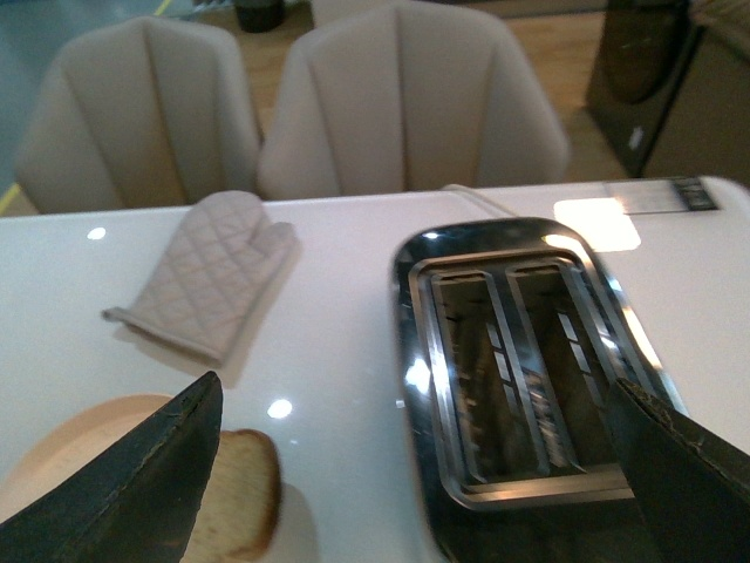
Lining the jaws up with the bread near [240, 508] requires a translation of 11.1 cm left and 25.3 cm down.
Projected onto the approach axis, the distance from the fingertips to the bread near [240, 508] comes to 14.5 cm.
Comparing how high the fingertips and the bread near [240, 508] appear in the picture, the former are higher.
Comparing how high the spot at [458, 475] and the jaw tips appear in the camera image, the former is lower.
